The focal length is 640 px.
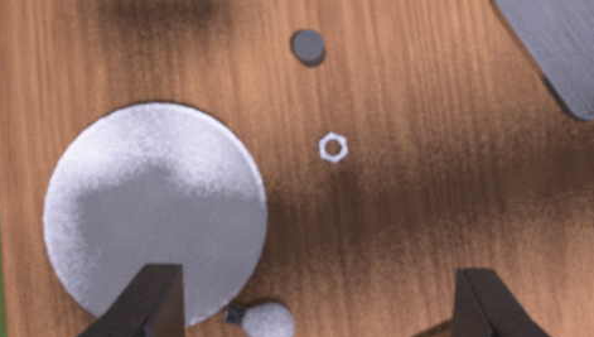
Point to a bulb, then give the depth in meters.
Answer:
(264,325), 0.370 meters

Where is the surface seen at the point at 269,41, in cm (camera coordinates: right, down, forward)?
(-1.7, -8.1, 40.5)

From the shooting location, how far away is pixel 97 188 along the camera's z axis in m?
0.401

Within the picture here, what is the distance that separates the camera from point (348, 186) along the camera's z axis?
395 millimetres

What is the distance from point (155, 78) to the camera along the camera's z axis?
1.348 feet

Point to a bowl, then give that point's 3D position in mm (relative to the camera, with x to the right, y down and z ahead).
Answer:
(155, 207), at (-87, 24, 403)

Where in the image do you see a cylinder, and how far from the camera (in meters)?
(309, 48), 0.378 meters

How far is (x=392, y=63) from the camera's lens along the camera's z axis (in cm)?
39.6

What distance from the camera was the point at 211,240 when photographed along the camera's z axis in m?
0.398

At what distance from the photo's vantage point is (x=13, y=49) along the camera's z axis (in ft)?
1.384

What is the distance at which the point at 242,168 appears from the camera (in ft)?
1.249

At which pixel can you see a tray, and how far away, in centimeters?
(573,11), 38.2 centimeters

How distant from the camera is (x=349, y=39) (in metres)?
0.399

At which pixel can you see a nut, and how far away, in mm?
[328,139], 389 mm
